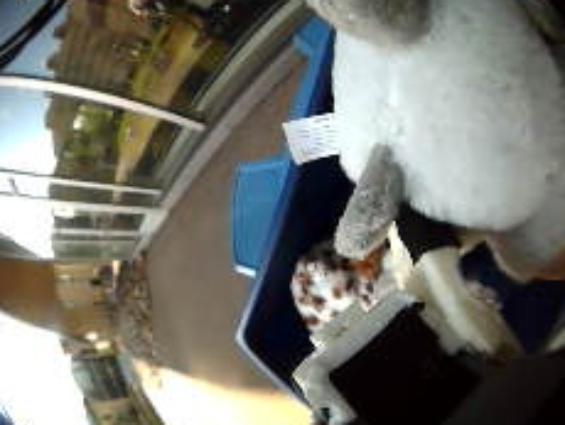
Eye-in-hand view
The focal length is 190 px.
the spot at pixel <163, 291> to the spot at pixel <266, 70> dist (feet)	11
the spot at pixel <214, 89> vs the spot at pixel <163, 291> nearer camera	spot at pixel <214, 89>
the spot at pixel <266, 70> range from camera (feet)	4
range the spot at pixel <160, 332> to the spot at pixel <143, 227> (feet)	7
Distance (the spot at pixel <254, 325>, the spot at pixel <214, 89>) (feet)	5
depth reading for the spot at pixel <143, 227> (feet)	8
